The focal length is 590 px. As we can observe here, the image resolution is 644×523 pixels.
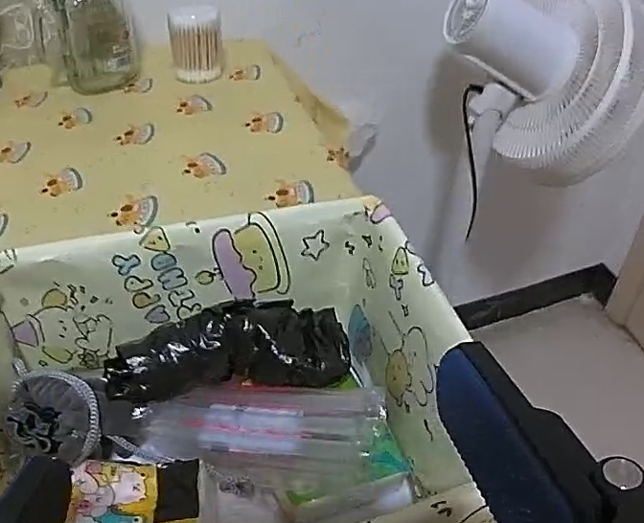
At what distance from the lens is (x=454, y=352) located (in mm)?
115

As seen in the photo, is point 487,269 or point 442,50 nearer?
point 442,50

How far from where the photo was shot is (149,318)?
26.7 cm

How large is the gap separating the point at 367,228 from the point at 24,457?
0.605ft

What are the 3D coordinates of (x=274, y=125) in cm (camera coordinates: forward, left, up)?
(52.9, 4.2, 12.4)

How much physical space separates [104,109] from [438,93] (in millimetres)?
525

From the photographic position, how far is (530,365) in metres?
1.28

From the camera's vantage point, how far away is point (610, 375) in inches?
49.41

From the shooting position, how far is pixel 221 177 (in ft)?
1.51

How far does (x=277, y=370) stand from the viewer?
24.8 centimetres

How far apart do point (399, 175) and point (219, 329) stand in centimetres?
74.6

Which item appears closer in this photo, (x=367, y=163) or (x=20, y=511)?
(x=20, y=511)

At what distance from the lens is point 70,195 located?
0.43 m

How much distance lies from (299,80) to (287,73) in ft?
0.09

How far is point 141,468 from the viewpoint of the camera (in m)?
0.23

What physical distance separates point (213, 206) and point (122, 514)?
263 millimetres

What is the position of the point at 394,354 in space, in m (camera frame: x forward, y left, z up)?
(0.257, -0.032, -0.041)

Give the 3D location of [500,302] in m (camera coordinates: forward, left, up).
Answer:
(1.314, -0.411, -0.100)

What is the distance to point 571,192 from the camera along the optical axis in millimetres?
1133

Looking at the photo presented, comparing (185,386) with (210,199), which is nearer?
(185,386)

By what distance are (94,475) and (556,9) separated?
0.73m

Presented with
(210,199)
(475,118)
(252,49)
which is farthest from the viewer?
(475,118)

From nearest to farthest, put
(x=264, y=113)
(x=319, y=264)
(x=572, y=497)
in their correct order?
1. (x=572, y=497)
2. (x=319, y=264)
3. (x=264, y=113)
